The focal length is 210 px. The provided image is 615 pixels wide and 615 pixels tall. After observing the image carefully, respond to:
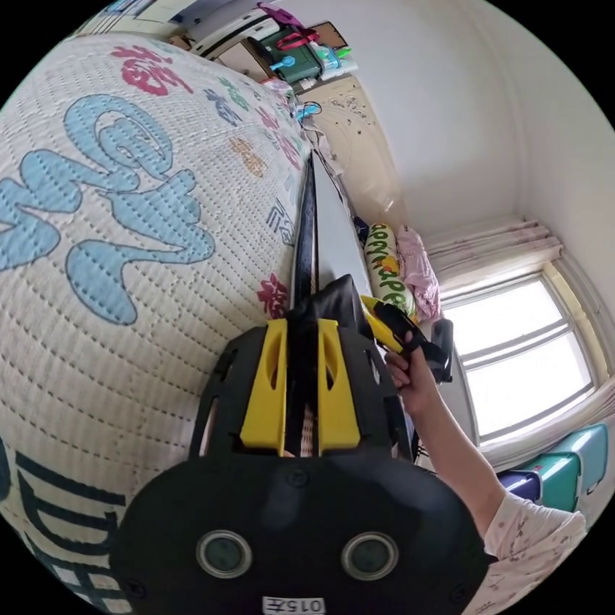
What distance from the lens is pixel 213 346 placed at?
11.9cm

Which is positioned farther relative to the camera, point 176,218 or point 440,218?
point 440,218

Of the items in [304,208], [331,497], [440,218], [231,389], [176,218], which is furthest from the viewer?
[440,218]

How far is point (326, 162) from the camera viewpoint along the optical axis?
1467mm

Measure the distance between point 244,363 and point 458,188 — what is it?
2935mm

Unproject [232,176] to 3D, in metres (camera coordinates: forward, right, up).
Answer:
(0.189, -0.080, 0.143)

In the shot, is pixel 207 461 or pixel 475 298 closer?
pixel 207 461

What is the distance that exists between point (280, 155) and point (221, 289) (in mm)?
399

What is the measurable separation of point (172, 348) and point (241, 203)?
0.166 meters

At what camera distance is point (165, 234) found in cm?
10.6

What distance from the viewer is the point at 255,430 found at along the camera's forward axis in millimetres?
61

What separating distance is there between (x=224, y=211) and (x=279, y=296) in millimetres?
99

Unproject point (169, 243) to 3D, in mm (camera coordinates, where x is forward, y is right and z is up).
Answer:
(107, -86, 41)

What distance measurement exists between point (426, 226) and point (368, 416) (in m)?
2.890

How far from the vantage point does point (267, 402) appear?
0.071 metres

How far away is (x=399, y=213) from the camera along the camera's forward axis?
7.127 ft

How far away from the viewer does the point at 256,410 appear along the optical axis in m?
0.068

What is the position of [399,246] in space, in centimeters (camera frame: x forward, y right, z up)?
(182.8, 89.0, 59.2)

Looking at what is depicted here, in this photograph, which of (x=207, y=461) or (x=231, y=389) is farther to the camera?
(x=231, y=389)

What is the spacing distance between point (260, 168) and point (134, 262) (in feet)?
0.801

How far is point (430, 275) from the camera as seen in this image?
5.107ft

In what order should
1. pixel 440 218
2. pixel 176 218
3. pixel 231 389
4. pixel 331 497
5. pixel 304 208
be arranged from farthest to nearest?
pixel 440 218 > pixel 304 208 > pixel 176 218 > pixel 231 389 > pixel 331 497

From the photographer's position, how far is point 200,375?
0.337ft
